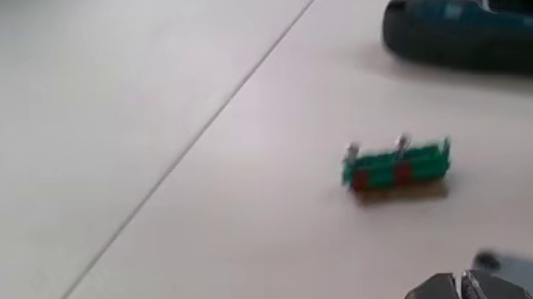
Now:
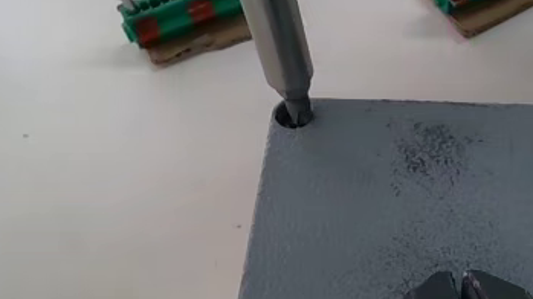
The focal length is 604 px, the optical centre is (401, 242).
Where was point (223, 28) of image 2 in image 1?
[414, 187]
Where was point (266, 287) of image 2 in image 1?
out of view
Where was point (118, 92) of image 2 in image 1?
[328, 220]
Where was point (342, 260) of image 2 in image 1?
out of view
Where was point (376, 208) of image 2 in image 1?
out of view
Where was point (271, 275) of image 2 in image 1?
out of view
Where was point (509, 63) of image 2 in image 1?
out of view
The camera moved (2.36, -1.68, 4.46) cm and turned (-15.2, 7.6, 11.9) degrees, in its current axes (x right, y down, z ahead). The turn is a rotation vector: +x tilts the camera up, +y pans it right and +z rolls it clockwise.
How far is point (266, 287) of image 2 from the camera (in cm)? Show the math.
In image 1: out of view, so can't triangulate
Depth by eye ≈ 10.2 cm
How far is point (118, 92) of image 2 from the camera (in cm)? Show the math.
In image 1: (328, 220)
Lens distortion: small
With the camera's turn undone = (328, 220) rotated by (15.2, -7.6, -11.9) degrees = (219, 78)
Disparity in x = 219 − 118 = 101 px
Pixels from centre = 219 − 401 = -182 px
Depth = (focal length × move right − pixels from centre × move ahead) / disparity = (604 × 2.36 − (-182) × 4.46) / 101 = (1425.44 − (-811.72)) / 101 = 2237.16 / 101 = 22.2 cm
